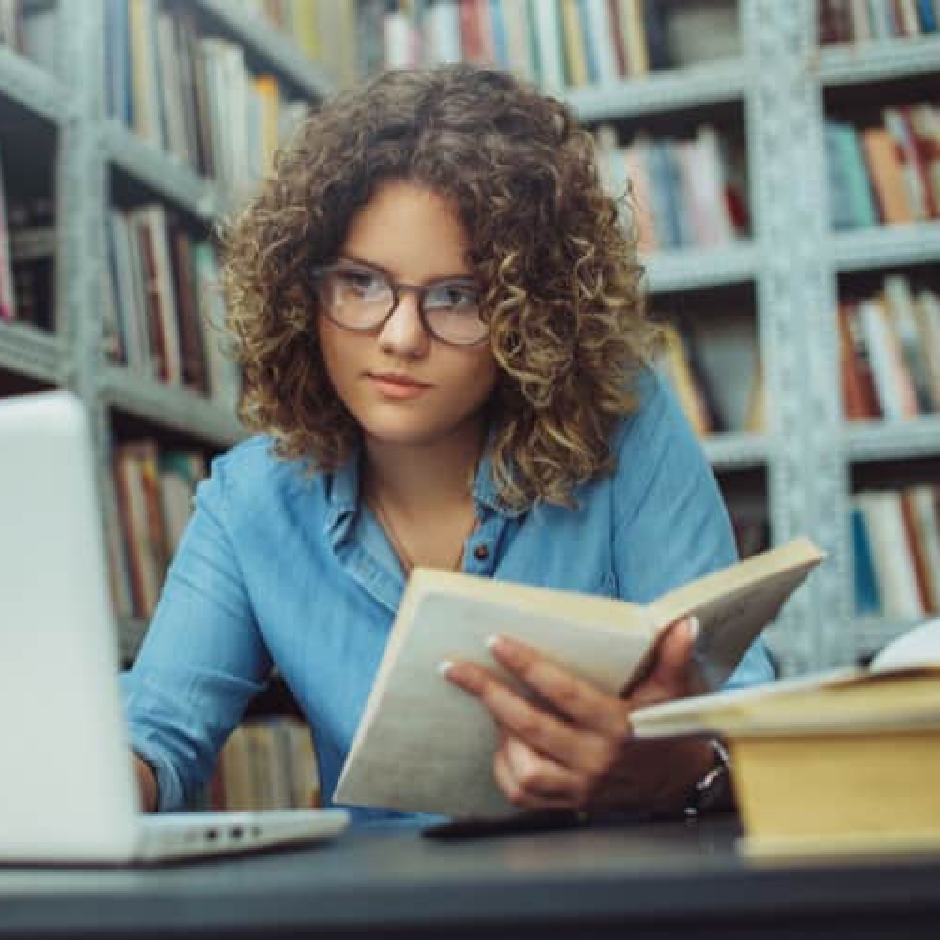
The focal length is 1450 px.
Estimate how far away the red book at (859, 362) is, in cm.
268.0
